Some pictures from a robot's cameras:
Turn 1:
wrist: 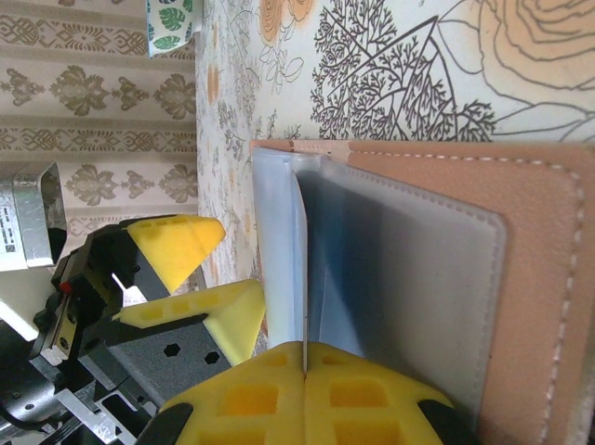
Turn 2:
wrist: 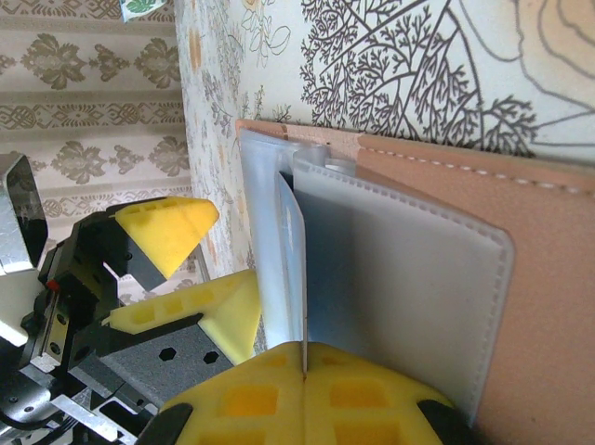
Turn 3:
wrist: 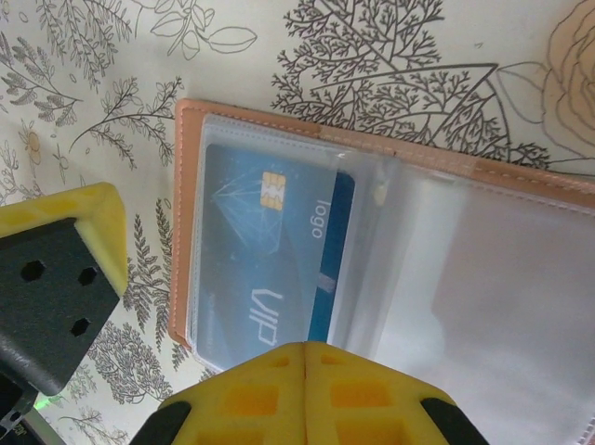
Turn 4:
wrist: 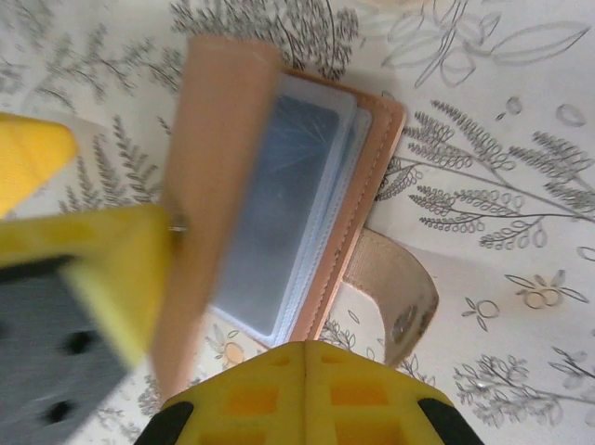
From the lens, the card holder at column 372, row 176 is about 11.8 cm away.
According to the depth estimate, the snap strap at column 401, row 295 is 11.7 cm from the camera.
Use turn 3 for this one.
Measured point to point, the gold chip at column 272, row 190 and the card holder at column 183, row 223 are 5.4 cm apart.
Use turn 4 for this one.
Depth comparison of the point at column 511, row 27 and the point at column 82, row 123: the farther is the point at column 82, row 123.
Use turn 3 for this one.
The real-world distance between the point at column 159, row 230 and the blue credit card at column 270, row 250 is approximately 6.7 cm.
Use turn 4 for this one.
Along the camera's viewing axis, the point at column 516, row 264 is 10.4 cm out.
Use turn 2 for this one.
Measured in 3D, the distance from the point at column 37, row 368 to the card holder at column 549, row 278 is 17.8 cm.
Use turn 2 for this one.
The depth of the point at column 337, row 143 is 9.0 cm.
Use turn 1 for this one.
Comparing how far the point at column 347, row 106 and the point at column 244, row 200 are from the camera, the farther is the point at column 244, row 200.
